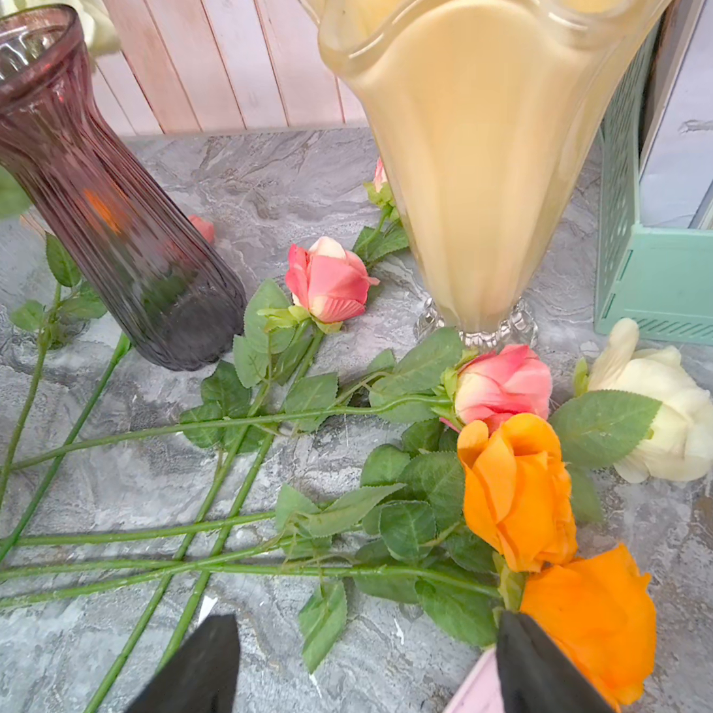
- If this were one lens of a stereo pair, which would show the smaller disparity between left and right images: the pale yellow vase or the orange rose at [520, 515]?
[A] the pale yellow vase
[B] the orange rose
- B
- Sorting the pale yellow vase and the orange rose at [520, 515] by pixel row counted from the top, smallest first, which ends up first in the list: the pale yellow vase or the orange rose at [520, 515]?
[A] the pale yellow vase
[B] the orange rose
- A
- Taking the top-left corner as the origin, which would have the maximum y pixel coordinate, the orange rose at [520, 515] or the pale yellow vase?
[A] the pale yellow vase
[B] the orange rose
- B
